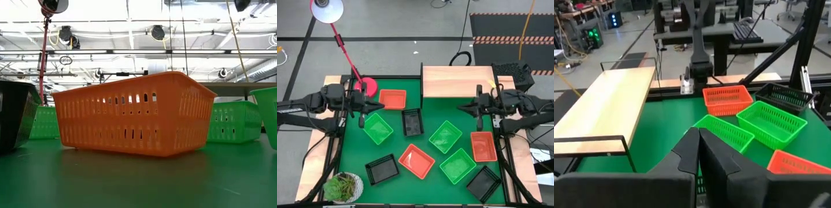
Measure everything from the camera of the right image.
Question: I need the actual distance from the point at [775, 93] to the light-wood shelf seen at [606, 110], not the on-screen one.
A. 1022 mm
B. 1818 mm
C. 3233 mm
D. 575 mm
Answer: D. 575 mm

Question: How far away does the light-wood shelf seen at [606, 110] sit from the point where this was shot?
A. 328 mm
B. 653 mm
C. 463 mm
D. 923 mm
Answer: C. 463 mm

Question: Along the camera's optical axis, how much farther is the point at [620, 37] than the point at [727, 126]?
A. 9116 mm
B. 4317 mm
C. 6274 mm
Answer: B. 4317 mm

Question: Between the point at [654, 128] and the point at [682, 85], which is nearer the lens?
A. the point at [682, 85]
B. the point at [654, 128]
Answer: B. the point at [654, 128]

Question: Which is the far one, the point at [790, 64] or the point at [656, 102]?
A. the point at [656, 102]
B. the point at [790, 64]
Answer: B. the point at [790, 64]

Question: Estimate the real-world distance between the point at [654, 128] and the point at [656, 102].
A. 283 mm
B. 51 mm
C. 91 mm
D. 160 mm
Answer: D. 160 mm

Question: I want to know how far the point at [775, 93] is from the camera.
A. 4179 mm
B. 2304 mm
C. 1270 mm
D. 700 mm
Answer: D. 700 mm

